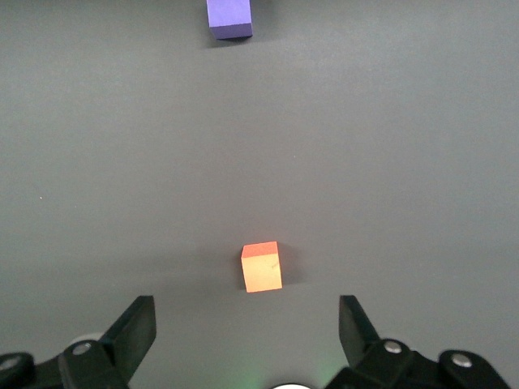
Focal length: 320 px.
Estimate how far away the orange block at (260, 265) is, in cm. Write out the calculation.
Physical span ≈ 8.0 cm
Endpoints: (258, 244), (264, 290)
Apparent span = √((264 - 258)² + (290 - 244)²) = 46 px
Depth = focal length × physical span / apparent span = 320 × 8.0 / 46 = 55.7 cm
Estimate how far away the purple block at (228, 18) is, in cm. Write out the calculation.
Physical span ≈ 6.3 cm
Endpoints: (208, 20), (251, 16)
Apparent span = √((251 - 208)² + (20 - 16)²) = 43 px
Depth = focal length × physical span / apparent span = 320 × 6.3 / 43 = 46.9 cm
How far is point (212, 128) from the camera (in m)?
0.54
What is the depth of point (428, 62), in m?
0.51
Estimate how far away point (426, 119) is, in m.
0.53
